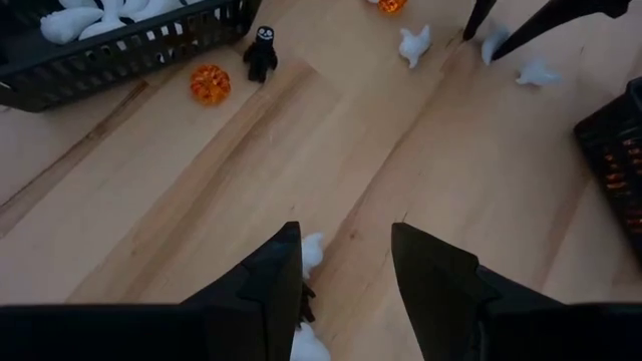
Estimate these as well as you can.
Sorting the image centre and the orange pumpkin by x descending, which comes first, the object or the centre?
The centre
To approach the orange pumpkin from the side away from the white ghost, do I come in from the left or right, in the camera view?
Left
